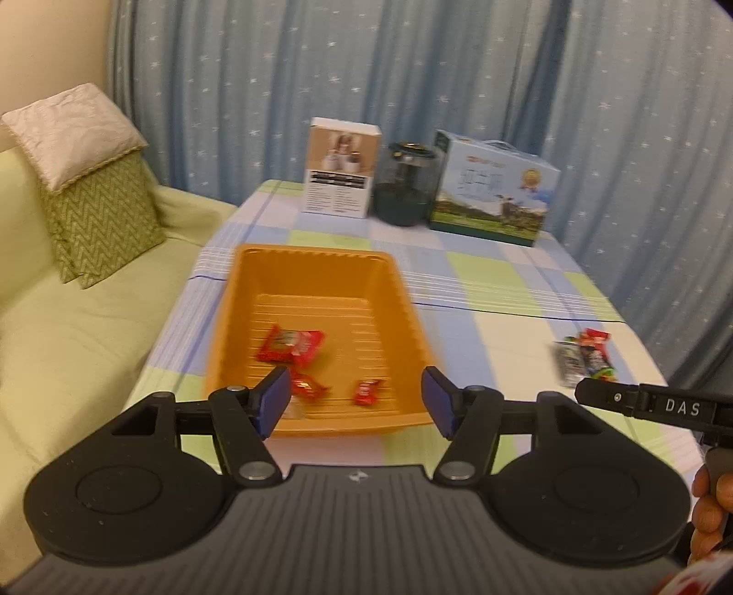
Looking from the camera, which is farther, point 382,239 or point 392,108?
point 392,108

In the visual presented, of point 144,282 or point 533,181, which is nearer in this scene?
point 533,181

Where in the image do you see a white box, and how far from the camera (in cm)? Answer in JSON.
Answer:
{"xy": [341, 167], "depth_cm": 64.5}

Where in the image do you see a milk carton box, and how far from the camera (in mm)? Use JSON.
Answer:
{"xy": [495, 192], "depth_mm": 676}

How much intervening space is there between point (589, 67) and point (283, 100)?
0.916 m

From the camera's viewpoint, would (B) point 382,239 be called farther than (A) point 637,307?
No

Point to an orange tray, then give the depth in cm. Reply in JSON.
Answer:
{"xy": [315, 265], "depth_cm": 45.9}

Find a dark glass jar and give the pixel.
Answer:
[403,183]

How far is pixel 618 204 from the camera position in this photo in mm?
787

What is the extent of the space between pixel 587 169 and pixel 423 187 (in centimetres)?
54.4

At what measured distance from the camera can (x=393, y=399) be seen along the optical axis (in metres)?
0.358

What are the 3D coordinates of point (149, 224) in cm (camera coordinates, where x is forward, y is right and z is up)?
(103.3, -73.7, 22.9)

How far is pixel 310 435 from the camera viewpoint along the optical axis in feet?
0.990

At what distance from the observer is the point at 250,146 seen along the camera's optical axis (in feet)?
3.413

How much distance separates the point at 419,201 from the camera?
689 mm

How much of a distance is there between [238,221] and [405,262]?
322mm

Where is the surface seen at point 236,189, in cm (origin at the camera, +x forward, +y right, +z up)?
(118.7, -45.6, 37.4)

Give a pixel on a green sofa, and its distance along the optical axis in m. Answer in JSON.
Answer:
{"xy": [68, 321], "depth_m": 0.719}

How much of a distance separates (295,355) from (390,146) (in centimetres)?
48.9

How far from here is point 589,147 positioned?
741 millimetres

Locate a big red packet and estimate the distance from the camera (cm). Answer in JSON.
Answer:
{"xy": [292, 343], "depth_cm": 35.5}

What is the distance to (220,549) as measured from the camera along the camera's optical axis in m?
0.038

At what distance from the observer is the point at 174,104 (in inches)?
41.17
